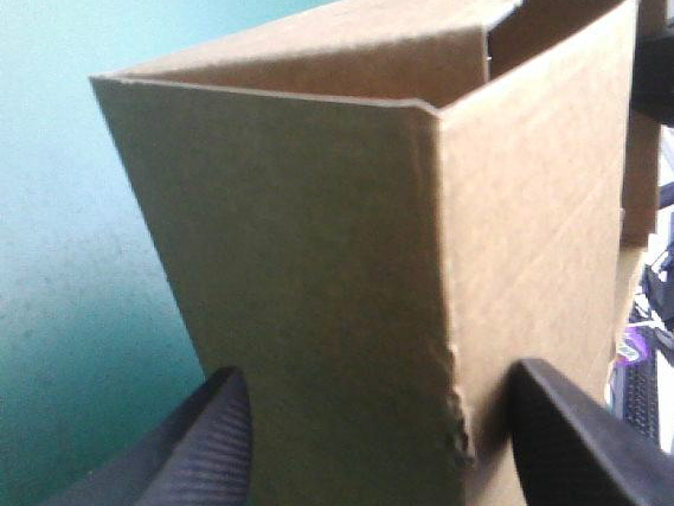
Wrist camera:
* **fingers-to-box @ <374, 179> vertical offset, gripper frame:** up by 5.1 cm
